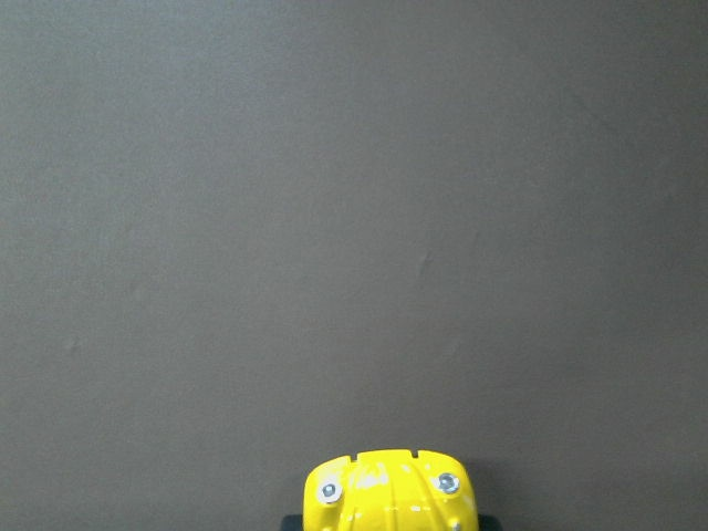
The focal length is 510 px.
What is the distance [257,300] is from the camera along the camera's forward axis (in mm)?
180

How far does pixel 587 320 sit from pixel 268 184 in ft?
0.403

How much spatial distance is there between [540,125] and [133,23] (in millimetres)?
156

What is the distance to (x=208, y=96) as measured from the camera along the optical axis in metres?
0.189

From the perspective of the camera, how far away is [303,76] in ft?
0.622

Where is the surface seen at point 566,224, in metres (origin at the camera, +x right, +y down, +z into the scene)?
(0.076, -0.016, 0.184)

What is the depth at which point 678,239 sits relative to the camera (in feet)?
0.603

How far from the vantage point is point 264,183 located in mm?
185

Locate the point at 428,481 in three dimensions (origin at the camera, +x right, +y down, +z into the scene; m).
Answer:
(0.019, 0.056, 0.135)

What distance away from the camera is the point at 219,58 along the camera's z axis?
0.190m

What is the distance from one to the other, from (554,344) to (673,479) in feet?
0.197

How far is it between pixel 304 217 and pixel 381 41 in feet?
0.237

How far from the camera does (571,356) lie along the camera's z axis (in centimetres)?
17.9

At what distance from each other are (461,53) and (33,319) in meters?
0.181

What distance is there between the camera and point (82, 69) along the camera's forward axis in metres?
0.190

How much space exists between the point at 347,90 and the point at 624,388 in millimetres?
144

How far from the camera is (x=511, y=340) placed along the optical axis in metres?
0.179

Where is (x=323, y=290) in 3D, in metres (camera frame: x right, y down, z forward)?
(-0.011, 0.008, 0.181)
